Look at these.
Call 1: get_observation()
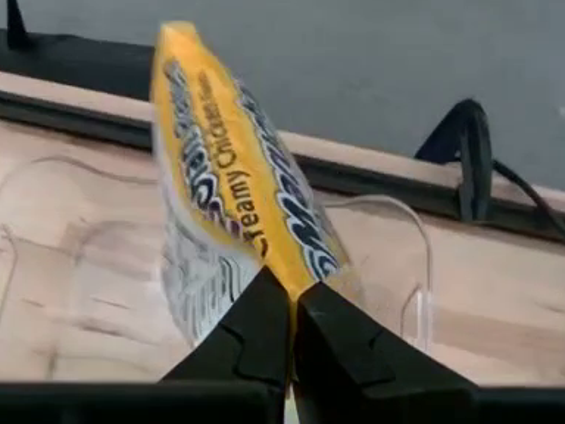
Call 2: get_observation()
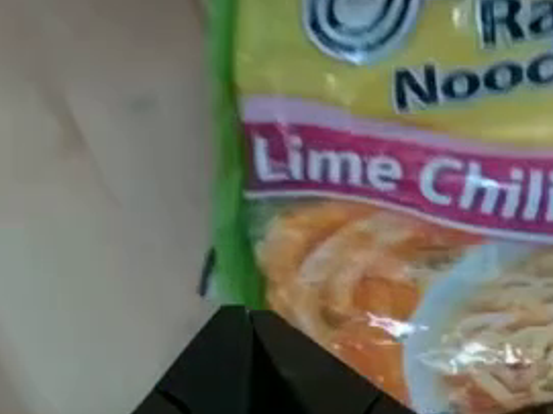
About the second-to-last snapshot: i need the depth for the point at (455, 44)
about 1467 mm
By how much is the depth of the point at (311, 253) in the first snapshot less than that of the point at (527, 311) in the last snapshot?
32 mm
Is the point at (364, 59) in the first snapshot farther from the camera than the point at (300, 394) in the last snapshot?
yes
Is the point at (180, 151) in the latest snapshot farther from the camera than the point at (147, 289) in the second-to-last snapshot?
no
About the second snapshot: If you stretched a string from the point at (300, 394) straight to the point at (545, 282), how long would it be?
about 77 mm
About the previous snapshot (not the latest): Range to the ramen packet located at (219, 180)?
about 117 mm
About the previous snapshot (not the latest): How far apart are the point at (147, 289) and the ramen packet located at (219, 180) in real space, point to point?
about 270 mm
